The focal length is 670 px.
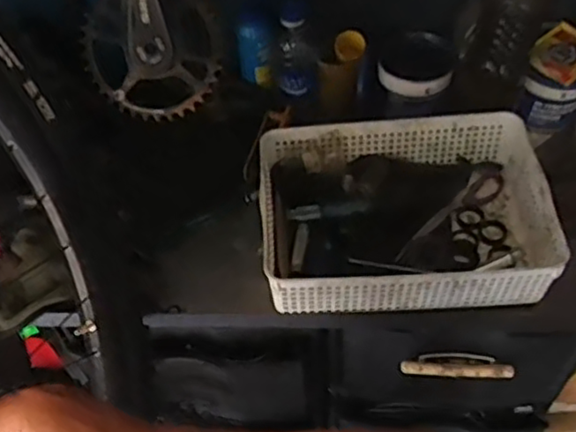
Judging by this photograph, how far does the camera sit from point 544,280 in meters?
0.715

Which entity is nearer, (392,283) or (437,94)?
(392,283)

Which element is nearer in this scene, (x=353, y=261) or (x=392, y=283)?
(x=392, y=283)

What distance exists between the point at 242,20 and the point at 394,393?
1.799 feet

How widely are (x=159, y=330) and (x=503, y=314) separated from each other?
0.402 meters

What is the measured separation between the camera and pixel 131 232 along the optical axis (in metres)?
0.853

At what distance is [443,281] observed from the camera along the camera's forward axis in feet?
2.337

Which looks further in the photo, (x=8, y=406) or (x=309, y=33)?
(x=309, y=33)

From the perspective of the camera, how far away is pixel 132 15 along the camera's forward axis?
25.89 inches

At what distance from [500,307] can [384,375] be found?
0.207m

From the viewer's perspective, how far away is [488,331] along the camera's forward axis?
0.798m

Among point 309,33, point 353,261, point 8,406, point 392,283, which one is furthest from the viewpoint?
point 309,33

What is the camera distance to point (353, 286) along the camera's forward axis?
0.713 meters

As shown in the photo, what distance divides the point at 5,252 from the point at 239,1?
439 millimetres

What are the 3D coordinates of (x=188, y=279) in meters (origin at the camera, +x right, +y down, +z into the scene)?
(-0.126, 0.082, 0.836)

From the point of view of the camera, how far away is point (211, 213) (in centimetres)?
88.8

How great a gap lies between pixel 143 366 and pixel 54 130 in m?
0.263

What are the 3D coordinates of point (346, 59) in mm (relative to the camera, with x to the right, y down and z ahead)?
(80, -212, 958)

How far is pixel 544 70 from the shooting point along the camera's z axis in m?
0.904

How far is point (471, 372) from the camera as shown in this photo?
2.719ft

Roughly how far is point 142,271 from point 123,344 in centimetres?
14.0

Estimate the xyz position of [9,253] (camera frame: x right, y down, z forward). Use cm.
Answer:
(-34.7, 4.9, 82.5)

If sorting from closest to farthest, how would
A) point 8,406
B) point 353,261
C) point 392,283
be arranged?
point 8,406 → point 392,283 → point 353,261
